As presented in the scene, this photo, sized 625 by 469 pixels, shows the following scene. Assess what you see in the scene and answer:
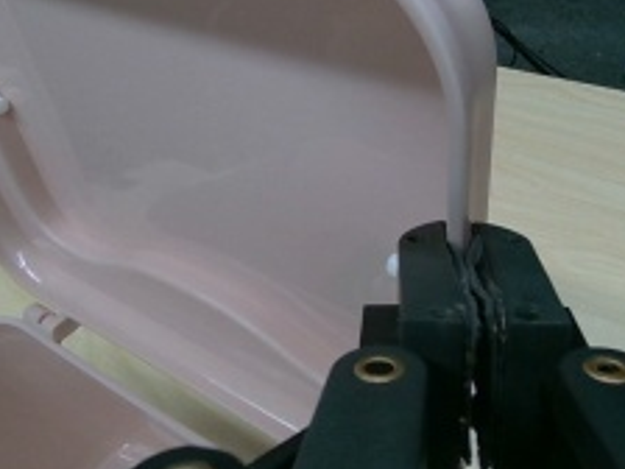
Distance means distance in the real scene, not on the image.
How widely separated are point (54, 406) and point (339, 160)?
8.28 inches

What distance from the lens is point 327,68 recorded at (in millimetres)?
148

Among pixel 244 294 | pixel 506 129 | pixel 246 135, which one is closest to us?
pixel 246 135

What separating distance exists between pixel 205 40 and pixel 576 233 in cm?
28.4

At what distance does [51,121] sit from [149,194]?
1.80 inches

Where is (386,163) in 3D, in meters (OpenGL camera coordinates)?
(0.019, 0.018, -0.153)

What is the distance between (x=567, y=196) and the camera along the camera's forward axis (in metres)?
0.39

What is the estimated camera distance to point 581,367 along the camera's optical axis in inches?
2.69

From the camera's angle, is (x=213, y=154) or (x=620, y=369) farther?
(x=213, y=154)

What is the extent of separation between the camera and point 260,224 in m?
0.21

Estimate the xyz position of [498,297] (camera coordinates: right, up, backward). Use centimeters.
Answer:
(2.6, -0.9, -8.2)

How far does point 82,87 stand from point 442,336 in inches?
7.26

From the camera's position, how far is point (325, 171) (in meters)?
0.17

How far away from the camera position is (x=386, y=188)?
160 mm

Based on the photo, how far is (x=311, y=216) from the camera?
18.8 centimetres

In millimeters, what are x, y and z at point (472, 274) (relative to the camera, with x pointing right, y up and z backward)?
(26, -6, -94)

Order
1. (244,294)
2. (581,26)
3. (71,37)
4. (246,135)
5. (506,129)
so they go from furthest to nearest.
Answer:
1. (581,26)
2. (506,129)
3. (244,294)
4. (71,37)
5. (246,135)

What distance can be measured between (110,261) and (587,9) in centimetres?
161.7

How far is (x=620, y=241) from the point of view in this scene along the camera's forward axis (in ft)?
1.17

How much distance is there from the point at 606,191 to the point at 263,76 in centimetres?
30.2

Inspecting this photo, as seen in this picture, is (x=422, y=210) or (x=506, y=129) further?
(x=506, y=129)

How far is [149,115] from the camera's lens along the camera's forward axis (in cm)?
21.0

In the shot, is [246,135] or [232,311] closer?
[246,135]
